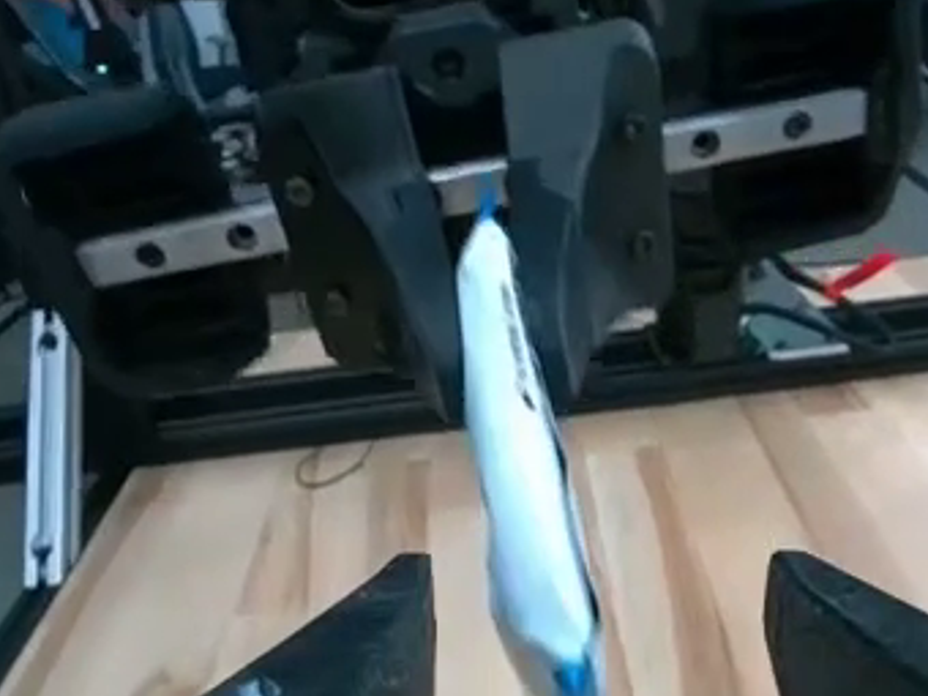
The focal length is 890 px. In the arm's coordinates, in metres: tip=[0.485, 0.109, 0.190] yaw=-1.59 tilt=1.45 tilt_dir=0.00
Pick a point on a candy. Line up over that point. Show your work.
Candy: at (522, 484)
Spot straight below the gripper: below the image
Error right in the image ≈ -0.011 m
Error up in the image ≈ 0.008 m
Image right, in the arm's axes = (cos(yaw), sin(yaw)) = (cos(-1.59), sin(-1.59)) = (-0.019, -1.000)
Image up, in the arm's axes = (-sin(yaw), cos(yaw)) = (1.000, -0.019)
Move = error right · image right + error up · image up = -0.011 · (-0.019, -1.000) + 0.008 · (1.000, -0.019) = (0.008, 0.011) m
Goal = tip + move = (0.485, 0.109) + (0.008, 0.011) = (0.493, 0.120) m
Length of the move = √(0.008² + 0.011²) = 0.014 m
Lined up already (within 0.02 m)? 0.014 < 0.02, so yes
